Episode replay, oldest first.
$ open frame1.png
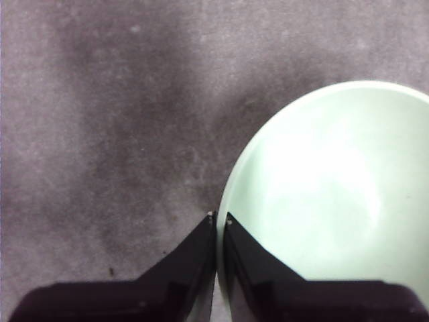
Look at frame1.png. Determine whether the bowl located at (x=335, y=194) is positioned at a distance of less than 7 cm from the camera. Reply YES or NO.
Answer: NO.
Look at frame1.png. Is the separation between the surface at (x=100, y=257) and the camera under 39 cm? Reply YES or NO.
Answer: YES.
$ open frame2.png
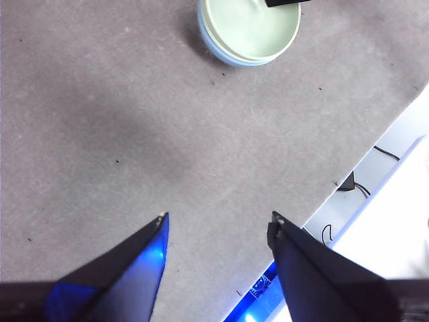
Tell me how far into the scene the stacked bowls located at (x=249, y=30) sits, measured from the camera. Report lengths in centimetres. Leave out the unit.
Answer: 45.1
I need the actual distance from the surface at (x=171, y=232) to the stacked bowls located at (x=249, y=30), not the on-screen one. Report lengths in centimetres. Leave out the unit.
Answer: 31.3
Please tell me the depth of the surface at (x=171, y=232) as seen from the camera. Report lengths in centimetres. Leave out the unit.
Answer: 42.2
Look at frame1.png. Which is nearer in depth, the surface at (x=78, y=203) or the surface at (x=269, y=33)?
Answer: surface at (x=78, y=203)
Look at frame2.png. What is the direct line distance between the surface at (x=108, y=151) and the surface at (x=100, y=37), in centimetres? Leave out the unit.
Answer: 19.1
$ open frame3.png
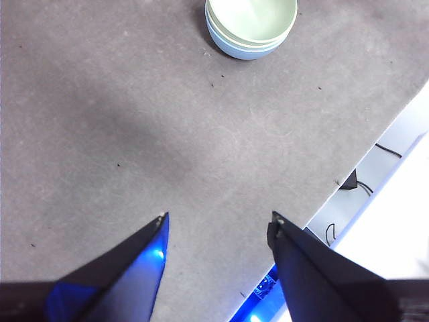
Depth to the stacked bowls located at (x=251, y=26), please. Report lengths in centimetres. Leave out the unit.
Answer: 51.8
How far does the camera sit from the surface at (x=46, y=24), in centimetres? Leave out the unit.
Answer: 48.1
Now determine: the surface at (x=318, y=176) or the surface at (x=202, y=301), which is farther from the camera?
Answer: surface at (x=318, y=176)
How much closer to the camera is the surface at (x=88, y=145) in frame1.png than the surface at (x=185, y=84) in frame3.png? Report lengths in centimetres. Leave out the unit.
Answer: 31.7
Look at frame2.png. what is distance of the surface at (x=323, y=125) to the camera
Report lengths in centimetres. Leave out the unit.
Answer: 50.3
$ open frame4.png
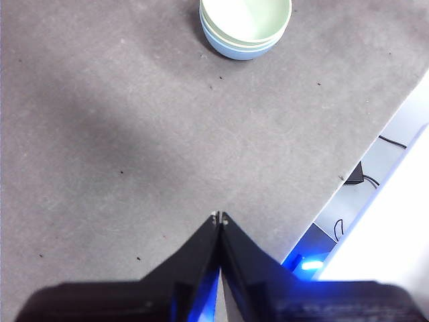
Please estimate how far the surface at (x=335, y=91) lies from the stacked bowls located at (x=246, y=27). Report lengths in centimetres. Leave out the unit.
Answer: 18.7
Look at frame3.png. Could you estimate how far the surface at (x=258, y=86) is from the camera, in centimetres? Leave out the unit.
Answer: 50.4
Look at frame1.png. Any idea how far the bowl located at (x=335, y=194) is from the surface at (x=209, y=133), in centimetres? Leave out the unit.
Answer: 8.0
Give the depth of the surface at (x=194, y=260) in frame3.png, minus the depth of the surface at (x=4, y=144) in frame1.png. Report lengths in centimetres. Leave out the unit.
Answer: 25.6
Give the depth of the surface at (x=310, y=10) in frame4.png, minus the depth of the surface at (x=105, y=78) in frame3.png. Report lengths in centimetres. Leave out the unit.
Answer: 9.2
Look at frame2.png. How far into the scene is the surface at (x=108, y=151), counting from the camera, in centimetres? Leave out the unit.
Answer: 43.6
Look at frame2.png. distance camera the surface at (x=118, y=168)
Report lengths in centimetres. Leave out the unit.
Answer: 43.2
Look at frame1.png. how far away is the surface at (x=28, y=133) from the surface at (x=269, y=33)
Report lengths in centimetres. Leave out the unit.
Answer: 15.7
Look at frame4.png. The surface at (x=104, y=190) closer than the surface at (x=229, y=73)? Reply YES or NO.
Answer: YES.
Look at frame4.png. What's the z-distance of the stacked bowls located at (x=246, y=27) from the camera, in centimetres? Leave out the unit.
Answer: 52.4
